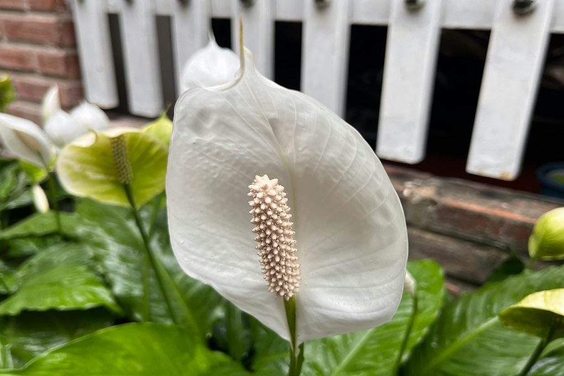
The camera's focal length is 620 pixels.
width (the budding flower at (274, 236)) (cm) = 1.7
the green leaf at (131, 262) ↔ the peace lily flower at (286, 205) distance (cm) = 22.9
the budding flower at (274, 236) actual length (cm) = 5.4
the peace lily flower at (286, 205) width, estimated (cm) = 9.4
